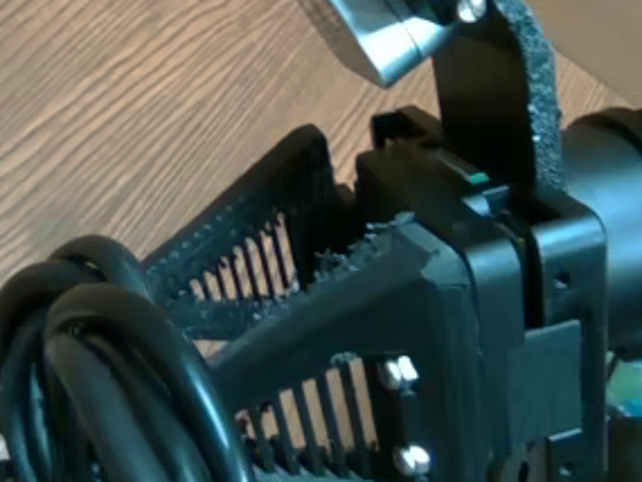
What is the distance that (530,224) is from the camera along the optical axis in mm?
145

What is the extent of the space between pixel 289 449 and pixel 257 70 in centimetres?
47.3

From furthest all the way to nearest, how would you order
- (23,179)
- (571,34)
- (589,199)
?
(571,34) → (23,179) → (589,199)

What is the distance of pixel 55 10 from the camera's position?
524 mm

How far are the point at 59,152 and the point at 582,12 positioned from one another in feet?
1.807

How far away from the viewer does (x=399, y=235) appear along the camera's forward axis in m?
0.138

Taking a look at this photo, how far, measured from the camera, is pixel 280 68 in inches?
23.42

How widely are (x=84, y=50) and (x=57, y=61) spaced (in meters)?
0.024

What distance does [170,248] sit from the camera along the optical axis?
0.203m

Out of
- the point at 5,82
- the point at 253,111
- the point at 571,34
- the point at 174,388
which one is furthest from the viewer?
the point at 571,34

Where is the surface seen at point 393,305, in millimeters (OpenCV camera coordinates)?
(12, 11, 128)

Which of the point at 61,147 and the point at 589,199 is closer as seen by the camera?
the point at 589,199

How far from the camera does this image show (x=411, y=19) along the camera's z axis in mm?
149

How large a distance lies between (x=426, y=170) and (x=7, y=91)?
384 millimetres

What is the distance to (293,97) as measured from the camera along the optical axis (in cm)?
58.5

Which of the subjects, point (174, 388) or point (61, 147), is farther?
point (61, 147)

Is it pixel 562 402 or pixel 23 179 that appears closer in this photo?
pixel 562 402

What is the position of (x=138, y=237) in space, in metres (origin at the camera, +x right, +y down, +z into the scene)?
(-0.115, -0.002, 0.453)

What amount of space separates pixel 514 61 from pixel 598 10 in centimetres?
68.1

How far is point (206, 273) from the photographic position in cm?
21.0

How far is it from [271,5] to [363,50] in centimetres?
51.1

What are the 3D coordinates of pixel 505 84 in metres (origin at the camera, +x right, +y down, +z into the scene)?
(0.037, -0.032, 0.157)

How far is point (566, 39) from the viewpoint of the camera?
0.792m
